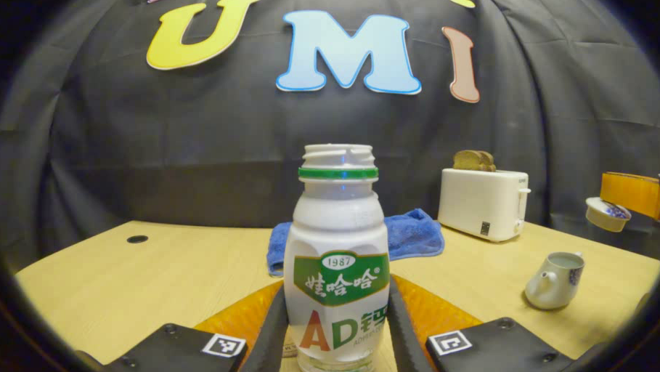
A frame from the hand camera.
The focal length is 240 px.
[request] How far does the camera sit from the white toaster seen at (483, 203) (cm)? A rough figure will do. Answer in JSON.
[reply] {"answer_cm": 47}
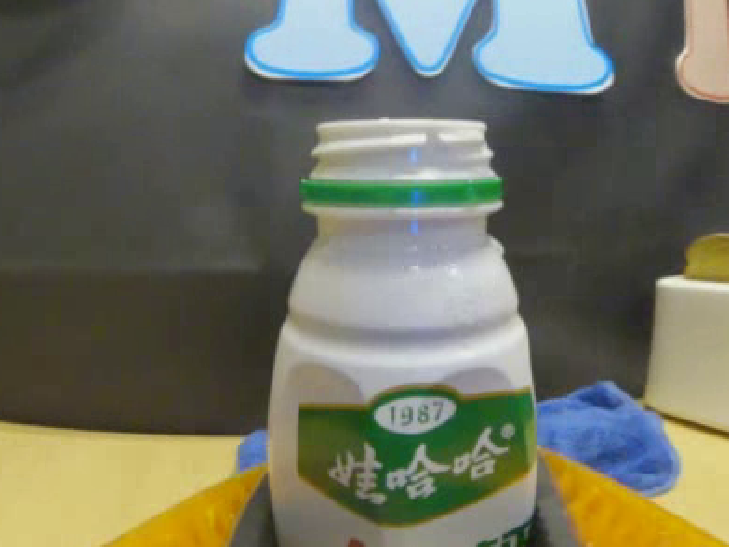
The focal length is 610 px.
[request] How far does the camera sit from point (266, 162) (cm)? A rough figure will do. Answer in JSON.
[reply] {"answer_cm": 53}
